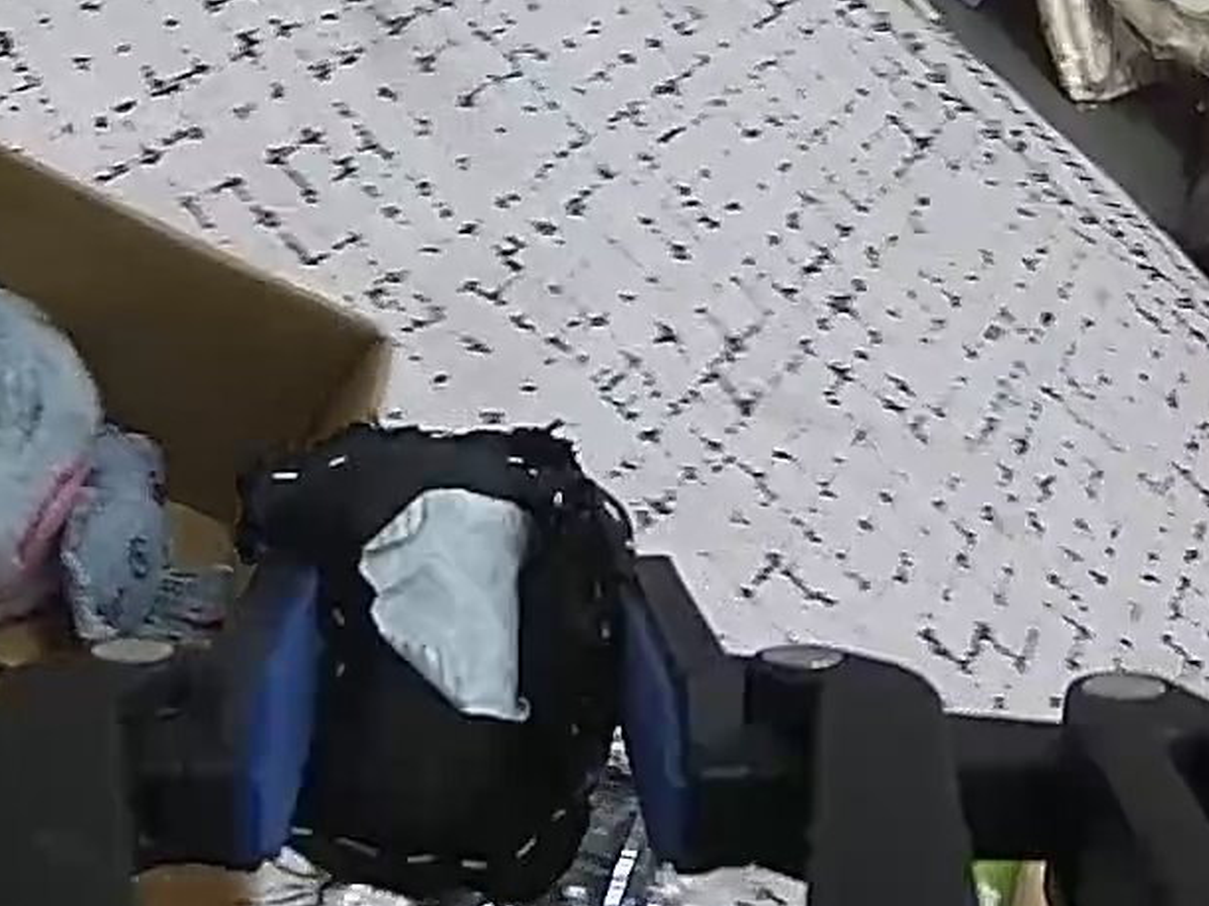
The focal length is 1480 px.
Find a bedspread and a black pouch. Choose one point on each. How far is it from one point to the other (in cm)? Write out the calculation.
Bedspread: pixel (491, 58), depth ≈ 57.6 cm
Black pouch: pixel (414, 800), depth ≈ 12.6 cm
Gap in the image plane ≈ 12.2 cm
Depth gap = 57.6 - 12.6 = 45.0 cm
Straight-line distance = √(gap in the image plane² + depth gap²) = √(12.2² + 45.0²) = 46.6 cm
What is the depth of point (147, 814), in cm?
9.4
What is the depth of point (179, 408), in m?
0.360
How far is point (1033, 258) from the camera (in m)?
0.673
